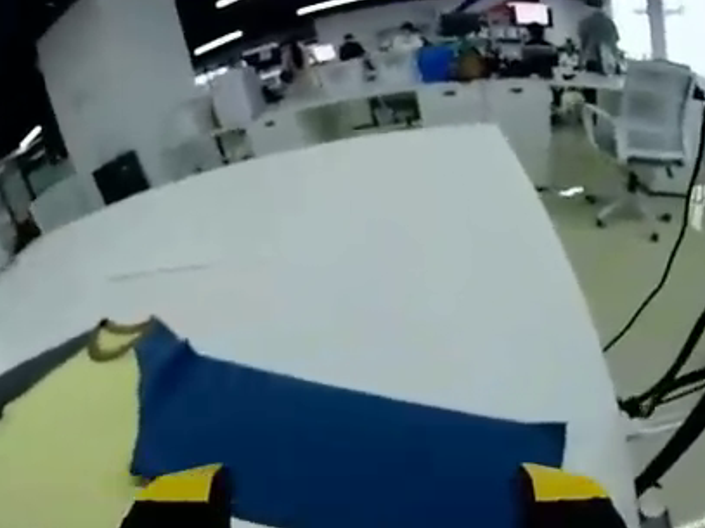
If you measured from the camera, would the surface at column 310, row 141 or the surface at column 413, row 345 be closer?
Going with the surface at column 413, row 345.
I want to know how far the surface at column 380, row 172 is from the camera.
The depth is 67.3 centimeters.
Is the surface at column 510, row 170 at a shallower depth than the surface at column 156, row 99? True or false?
True
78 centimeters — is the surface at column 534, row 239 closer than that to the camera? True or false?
True
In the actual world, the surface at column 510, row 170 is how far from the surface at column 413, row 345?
Roughly 42.0 centimeters.
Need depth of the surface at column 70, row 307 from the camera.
Roughly 55.0 centimeters.
